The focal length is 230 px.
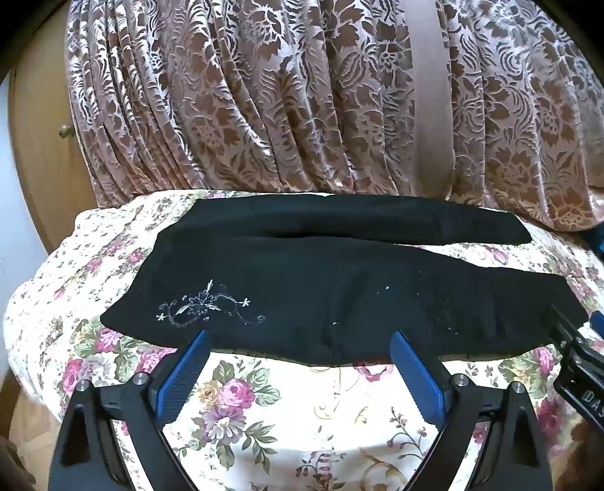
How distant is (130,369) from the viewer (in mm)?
198

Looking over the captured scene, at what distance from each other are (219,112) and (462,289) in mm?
581

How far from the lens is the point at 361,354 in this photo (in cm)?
20.8

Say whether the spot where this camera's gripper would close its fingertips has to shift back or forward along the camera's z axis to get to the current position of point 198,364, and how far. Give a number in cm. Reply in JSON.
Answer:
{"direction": "back", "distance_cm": 3.7}

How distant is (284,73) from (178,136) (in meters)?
0.316

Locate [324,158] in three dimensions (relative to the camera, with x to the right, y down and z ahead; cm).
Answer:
(6.1, -25.3, 52.2)

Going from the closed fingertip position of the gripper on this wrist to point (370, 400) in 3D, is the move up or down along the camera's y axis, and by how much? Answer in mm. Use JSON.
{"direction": "down", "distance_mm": 88}

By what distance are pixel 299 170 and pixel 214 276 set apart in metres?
0.365

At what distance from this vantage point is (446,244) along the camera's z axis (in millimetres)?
376

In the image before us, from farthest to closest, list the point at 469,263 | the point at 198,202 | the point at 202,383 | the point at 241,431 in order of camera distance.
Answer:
the point at 198,202
the point at 469,263
the point at 202,383
the point at 241,431

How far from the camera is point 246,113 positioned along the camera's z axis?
1.458ft

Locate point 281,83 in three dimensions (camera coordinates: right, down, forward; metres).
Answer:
(-0.038, -0.381, 0.383)

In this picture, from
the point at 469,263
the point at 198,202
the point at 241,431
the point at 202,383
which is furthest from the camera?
the point at 198,202

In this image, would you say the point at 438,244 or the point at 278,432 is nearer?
the point at 278,432

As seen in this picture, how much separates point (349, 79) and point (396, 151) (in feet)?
0.727

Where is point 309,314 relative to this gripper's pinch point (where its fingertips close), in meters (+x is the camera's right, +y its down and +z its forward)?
(0.012, 0.022, 0.120)

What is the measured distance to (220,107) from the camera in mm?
414

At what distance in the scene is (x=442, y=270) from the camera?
0.964ft

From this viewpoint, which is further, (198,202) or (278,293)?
(198,202)

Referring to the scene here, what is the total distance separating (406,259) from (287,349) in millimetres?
218

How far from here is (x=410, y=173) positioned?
497mm

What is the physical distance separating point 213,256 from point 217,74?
0.401 meters

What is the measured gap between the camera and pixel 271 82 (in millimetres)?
380

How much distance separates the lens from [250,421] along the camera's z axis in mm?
166

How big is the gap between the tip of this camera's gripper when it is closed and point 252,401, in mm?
112

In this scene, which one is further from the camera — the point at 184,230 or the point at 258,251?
the point at 184,230

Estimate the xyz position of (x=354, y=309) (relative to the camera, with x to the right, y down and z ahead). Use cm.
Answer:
(6.2, 5.2, 25.3)
